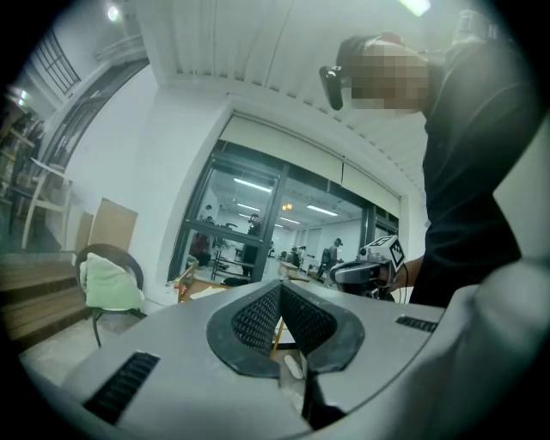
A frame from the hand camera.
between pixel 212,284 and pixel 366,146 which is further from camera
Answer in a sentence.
Pixel 366,146 is farther.
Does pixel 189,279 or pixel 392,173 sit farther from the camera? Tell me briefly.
Pixel 392,173.
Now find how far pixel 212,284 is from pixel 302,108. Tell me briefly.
Around 2.18 m, point to point.
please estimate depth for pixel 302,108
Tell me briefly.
Roughly 1.40 m.
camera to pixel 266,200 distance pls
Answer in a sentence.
I'd estimate 1.55 m.
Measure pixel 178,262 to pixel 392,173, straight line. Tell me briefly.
Around 3.50 m, point to point.
